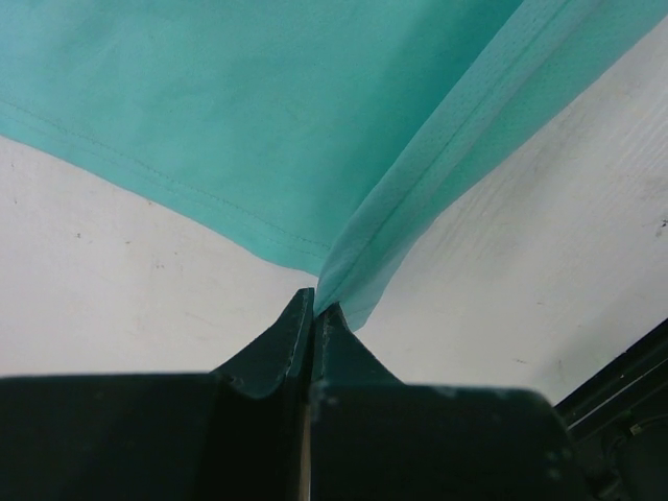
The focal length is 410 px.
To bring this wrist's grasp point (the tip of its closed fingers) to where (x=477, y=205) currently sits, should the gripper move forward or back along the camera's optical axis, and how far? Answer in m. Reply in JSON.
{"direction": "forward", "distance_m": 0.021}

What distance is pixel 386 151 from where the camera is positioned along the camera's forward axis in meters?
0.159

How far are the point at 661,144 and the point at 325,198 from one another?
0.413 feet

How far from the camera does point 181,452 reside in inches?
1.19

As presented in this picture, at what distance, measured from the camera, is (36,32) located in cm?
16.4

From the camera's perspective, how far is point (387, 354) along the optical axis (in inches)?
8.91

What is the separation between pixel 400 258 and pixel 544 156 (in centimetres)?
7.0

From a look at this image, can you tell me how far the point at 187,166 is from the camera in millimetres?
179

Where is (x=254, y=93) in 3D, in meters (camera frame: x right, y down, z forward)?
(-0.030, -0.062, 0.157)

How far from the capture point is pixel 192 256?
21.4cm

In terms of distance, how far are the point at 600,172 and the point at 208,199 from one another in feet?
0.533

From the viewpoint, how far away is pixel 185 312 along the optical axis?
23.8cm

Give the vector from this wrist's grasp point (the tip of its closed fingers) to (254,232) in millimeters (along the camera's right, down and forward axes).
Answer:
(-32, -28, 44)

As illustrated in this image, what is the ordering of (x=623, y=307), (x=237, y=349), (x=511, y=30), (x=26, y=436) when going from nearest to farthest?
1. (x=26, y=436)
2. (x=511, y=30)
3. (x=623, y=307)
4. (x=237, y=349)

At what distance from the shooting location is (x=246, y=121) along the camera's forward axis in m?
0.164

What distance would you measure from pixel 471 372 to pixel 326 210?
122mm

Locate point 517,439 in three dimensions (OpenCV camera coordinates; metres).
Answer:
(0.014, 0.014, 0.030)

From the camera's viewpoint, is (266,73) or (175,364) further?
(175,364)

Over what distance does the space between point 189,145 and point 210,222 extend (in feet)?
0.128

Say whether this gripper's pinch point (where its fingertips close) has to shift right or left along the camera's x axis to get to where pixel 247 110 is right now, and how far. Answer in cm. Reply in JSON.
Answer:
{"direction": "left", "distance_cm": 2.8}

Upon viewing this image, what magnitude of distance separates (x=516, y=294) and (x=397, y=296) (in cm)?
5.5

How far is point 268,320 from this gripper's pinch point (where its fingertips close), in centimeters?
8.7

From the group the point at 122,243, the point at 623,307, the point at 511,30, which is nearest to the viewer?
the point at 511,30

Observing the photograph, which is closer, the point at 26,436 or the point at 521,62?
the point at 26,436

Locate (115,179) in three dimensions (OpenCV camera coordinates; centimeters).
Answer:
(-10.3, -3.6, 19.3)

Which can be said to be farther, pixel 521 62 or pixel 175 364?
pixel 175 364

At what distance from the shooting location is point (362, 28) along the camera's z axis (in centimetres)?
13.8
